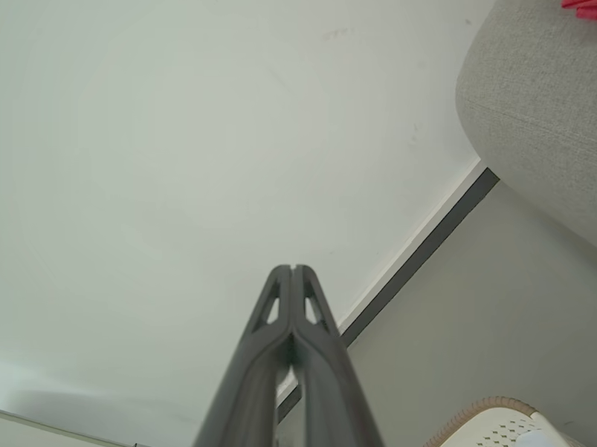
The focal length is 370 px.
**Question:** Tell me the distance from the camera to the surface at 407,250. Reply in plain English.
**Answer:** The distance between the lens and the surface at 407,250 is 800 mm.

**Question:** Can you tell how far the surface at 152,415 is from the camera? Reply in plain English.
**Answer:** In camera coordinates, the surface at 152,415 has a depth of 1016 mm.

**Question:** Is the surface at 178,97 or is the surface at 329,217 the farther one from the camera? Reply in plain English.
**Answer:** Comparing how far the surface at 178,97 and the surface at 329,217 are from the camera, the farther is the surface at 329,217.

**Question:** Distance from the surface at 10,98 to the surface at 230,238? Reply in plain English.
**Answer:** Straight-line distance, the surface at 230,238 to the surface at 10,98: 442 mm.

